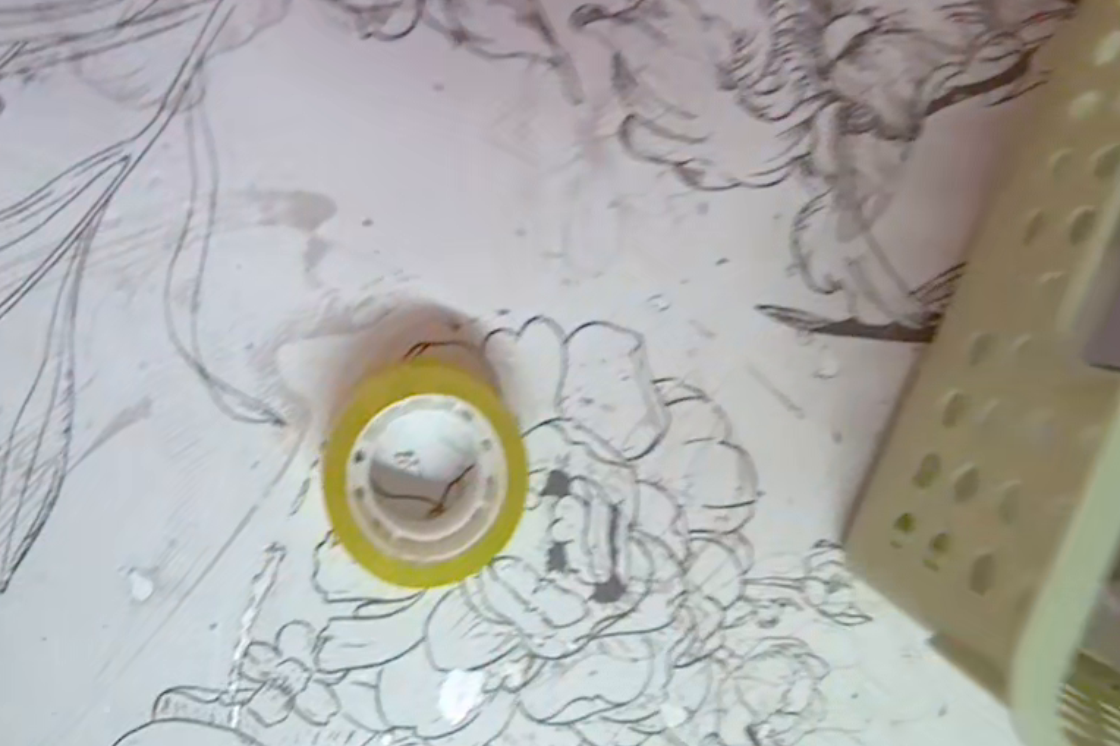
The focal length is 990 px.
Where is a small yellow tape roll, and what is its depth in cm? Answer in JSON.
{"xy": [425, 456], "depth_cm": 23.9}
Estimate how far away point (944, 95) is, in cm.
25.5
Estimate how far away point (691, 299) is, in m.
0.247
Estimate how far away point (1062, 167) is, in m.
0.233
